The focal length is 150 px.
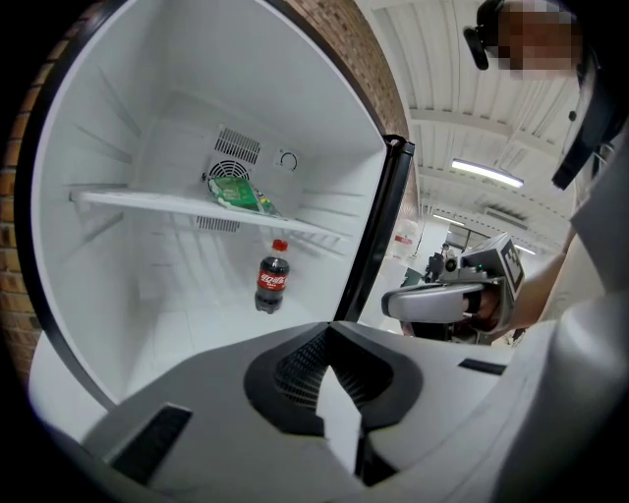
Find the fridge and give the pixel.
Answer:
[118, 314]

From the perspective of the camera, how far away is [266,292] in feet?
0.887

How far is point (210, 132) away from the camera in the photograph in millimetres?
178

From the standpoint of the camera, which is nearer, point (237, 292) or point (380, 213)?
point (380, 213)

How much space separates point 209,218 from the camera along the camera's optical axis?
238mm

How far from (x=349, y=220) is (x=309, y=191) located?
0.135 meters

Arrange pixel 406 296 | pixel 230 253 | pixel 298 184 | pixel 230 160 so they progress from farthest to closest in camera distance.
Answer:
pixel 298 184, pixel 230 253, pixel 230 160, pixel 406 296

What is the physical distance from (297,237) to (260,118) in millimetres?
263

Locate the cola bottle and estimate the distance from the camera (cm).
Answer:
(272,278), 26.6 cm

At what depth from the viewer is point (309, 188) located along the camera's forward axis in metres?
0.341

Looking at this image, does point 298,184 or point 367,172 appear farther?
point 298,184

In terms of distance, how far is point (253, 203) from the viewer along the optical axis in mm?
201

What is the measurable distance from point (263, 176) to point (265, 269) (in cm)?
19.8

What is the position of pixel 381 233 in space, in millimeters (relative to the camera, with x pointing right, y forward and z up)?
(105, 258, 28)

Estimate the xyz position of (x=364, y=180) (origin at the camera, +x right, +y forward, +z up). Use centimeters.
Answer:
(7.6, 26.0, 12.9)

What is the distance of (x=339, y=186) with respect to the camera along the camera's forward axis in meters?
0.290

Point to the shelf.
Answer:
(147,203)

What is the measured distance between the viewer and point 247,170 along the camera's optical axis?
0.843 feet

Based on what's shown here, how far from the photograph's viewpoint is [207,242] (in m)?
0.247
